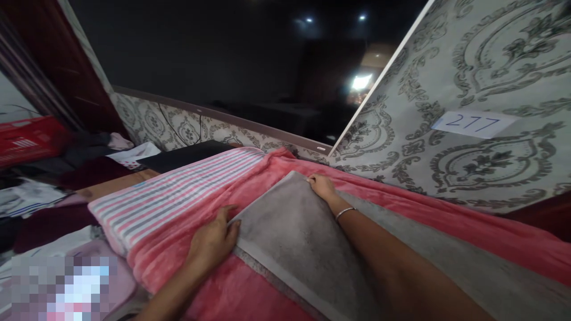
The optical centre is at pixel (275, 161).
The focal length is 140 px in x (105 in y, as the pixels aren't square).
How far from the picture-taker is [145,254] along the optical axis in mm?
247

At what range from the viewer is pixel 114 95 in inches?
40.95

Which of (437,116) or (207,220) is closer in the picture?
(207,220)

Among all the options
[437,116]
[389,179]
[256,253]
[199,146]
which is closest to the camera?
[256,253]

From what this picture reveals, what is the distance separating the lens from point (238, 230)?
293 millimetres

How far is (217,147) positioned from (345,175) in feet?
2.00

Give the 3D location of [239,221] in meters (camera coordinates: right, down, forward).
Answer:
(-0.077, 0.172, 0.309)

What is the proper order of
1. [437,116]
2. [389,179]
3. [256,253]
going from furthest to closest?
1. [389,179]
2. [437,116]
3. [256,253]

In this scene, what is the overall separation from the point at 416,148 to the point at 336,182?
0.934ft

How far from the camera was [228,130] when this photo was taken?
0.76 metres

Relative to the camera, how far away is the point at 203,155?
0.72 m

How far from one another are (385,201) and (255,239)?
44.9 cm

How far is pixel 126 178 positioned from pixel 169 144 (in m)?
0.82

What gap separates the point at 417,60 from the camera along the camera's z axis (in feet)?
1.14

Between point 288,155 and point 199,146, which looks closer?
point 288,155

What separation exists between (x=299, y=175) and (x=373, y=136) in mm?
304

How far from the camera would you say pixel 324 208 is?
0.38 metres

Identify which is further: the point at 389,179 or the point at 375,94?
the point at 389,179

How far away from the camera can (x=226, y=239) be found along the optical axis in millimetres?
257

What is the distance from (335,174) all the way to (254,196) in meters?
0.34

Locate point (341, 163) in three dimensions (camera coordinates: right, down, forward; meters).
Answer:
(0.273, 0.013, 0.587)

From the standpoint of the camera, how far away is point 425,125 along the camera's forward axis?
0.41 m

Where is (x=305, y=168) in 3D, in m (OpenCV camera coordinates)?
(0.116, 0.038, 0.546)
